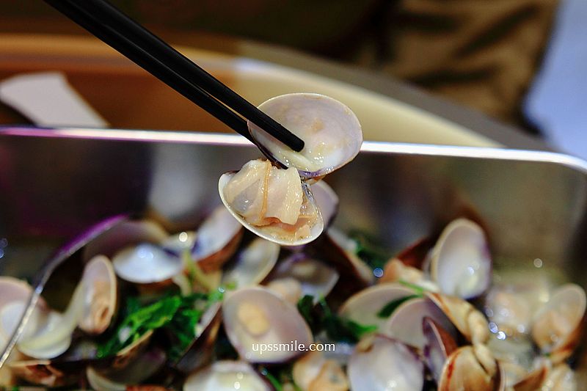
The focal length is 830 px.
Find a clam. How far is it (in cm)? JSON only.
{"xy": [314, 130], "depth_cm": 28.0}
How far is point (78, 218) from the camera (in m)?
0.363
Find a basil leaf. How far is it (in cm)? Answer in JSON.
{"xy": [394, 306], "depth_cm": 32.8}
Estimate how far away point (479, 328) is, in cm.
31.5
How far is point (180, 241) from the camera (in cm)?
36.1
